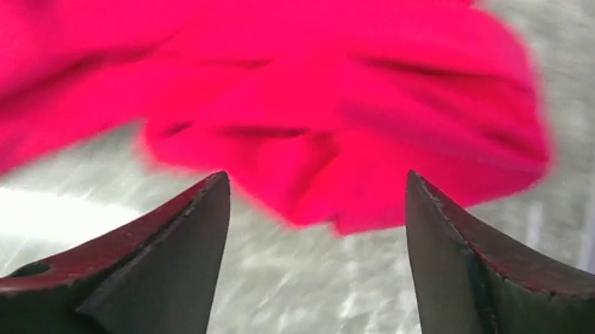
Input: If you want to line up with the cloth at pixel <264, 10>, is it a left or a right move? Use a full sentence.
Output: Aligning the TCP with the cloth at pixel <264, 10> requires a shift to the left.
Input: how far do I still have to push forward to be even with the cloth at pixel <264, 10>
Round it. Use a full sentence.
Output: The remaining forward travel before the fingers are even with the cloth at pixel <264, 10> is 13 cm.
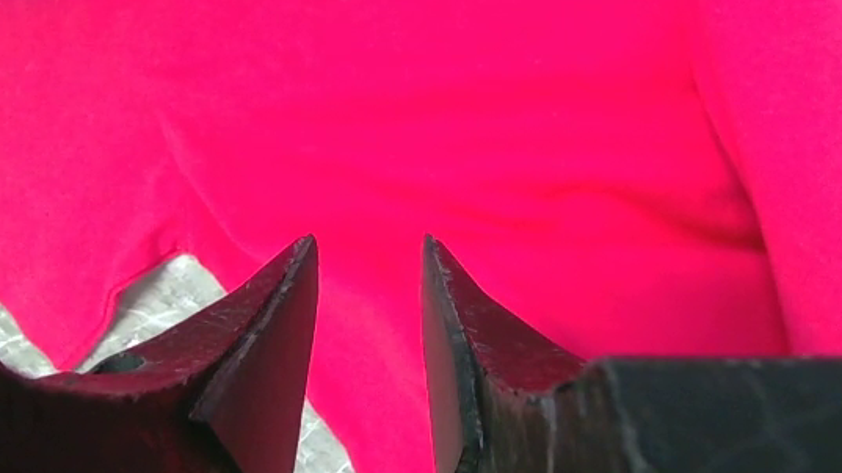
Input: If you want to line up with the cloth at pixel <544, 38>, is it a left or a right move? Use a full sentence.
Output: Aligning the TCP with the cloth at pixel <544, 38> requires a shift to the right.
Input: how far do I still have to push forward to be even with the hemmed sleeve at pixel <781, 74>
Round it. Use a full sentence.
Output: The remaining forward travel before the fingers are even with the hemmed sleeve at pixel <781, 74> is 8 cm.
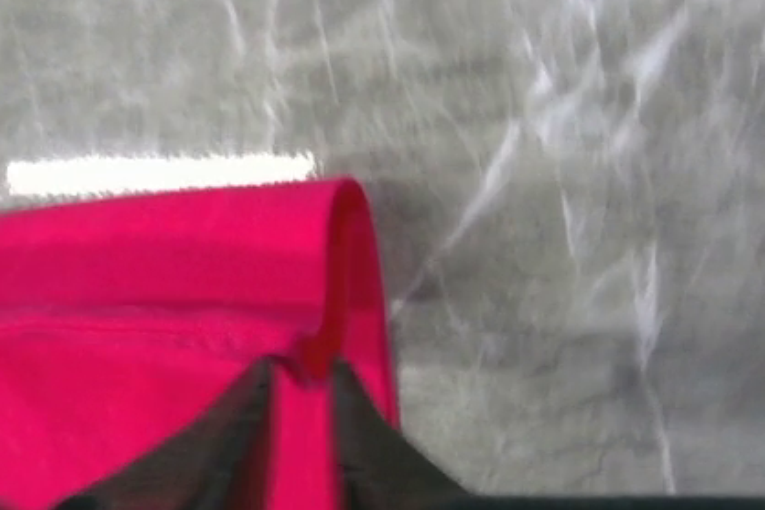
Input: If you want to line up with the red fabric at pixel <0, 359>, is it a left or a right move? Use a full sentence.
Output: Aligning the TCP with the red fabric at pixel <0, 359> requires a shift to the left.
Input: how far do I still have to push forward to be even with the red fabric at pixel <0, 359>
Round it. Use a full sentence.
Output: The remaining forward travel before the fingers are even with the red fabric at pixel <0, 359> is 6 cm.
